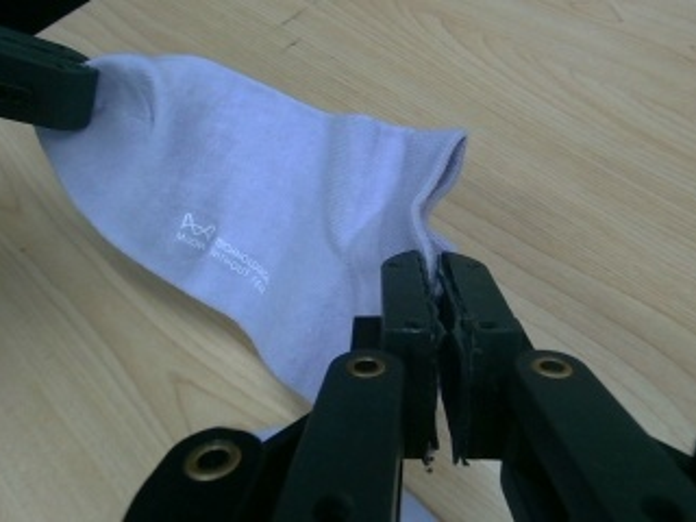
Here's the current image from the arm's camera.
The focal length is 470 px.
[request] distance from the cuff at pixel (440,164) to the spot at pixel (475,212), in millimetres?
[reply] ~100 millimetres.
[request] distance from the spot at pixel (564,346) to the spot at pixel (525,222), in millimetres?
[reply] ~55 millimetres.
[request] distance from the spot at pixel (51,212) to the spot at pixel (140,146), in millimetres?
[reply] ~105 millimetres.
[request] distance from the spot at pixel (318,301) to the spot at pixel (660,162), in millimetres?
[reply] ~166 millimetres.
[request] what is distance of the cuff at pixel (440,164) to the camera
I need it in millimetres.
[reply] ~107 millimetres.
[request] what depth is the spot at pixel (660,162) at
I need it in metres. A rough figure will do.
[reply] ~0.20 metres.
